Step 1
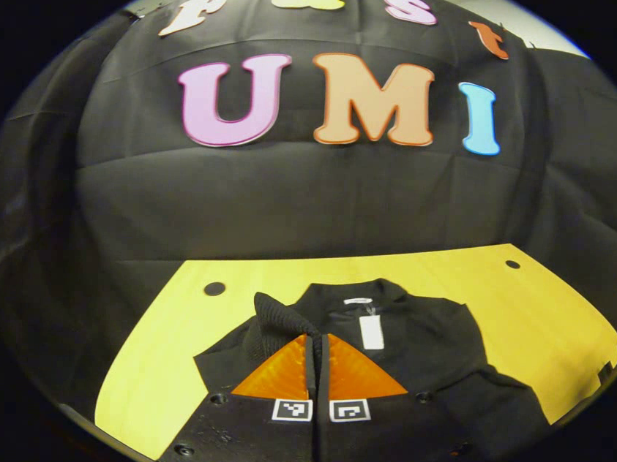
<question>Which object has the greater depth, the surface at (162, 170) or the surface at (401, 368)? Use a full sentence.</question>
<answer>Comparing how far the surface at (162, 170) and the surface at (401, 368) are from the camera, the farther is the surface at (162, 170).</answer>
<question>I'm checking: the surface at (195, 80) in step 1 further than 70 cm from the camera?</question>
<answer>no</answer>
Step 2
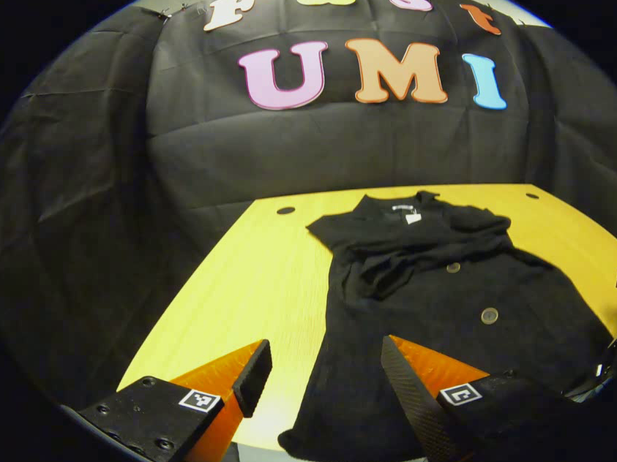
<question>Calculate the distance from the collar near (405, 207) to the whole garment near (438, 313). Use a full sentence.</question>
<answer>Measured in 3D, the distance from the collar near (405, 207) to the whole garment near (438, 313) is 32.7 cm.</answer>
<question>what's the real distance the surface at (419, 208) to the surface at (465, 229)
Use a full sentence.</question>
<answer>The surface at (465, 229) lies at a distance from the surface at (419, 208) of about 13.8 cm.</answer>
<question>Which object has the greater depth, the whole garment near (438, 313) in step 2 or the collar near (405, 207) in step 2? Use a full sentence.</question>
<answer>Of the whole garment near (438, 313) in step 2 and the collar near (405, 207) in step 2, the one farther from the camera is the collar.</answer>
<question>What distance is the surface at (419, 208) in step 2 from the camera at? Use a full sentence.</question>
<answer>Seen from the camera, the surface at (419, 208) in step 2 lies at a depth of 47.4 cm.</answer>
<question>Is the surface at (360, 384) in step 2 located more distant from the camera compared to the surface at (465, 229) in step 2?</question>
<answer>no</answer>
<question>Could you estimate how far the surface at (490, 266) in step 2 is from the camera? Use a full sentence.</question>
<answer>The range from the camera to the surface at (490, 266) in step 2 is 27.7 cm.</answer>
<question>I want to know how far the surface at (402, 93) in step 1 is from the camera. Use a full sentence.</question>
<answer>The surface at (402, 93) in step 1 sits 45.5 cm from the camera.</answer>
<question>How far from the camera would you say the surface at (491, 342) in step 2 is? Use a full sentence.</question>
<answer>The depth at the surface at (491, 342) in step 2 is 16.5 cm.</answer>
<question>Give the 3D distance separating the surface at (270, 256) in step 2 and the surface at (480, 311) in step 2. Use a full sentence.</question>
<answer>Between the surface at (270, 256) in step 2 and the surface at (480, 311) in step 2, the distance is 35.8 cm.</answer>
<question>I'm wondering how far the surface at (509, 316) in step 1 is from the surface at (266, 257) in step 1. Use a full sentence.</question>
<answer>The real-world distance between the surface at (266, 257) in step 1 and the surface at (509, 316) in step 1 is approximately 62.9 cm.</answer>
